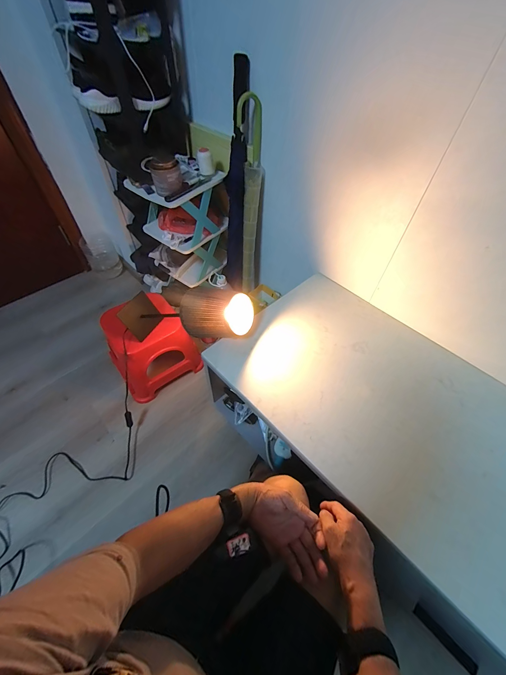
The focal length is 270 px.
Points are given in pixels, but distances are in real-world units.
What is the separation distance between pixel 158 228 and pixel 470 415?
1.068 metres

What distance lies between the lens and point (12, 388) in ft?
3.383

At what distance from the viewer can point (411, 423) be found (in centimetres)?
59.8

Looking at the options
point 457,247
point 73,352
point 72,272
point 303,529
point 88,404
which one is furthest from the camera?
point 72,272

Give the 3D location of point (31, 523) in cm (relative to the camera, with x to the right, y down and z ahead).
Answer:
(-65.1, 54.5, 80.6)

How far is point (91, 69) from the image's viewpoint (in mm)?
752

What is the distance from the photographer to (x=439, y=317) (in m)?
0.713

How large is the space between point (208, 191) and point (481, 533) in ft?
3.436

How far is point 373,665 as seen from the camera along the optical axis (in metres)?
0.324

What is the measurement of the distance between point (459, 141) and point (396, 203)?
0.474 feet

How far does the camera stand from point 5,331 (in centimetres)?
117.2

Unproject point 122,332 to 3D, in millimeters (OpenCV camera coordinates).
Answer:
(-426, -16, 898)

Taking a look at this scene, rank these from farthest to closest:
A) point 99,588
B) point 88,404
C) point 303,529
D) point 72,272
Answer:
1. point 72,272
2. point 88,404
3. point 303,529
4. point 99,588

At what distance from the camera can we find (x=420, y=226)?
632 mm

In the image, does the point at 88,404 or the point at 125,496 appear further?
the point at 88,404

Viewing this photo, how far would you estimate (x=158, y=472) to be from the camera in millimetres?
926

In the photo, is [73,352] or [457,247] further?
[73,352]

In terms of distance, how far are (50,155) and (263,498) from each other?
4.689ft

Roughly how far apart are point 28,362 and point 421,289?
1.420 metres

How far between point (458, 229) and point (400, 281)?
180mm

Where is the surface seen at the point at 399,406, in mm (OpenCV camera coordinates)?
(333, 157, 625)

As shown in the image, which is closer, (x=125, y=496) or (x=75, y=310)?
(x=125, y=496)

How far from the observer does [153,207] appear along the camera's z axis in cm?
95.0
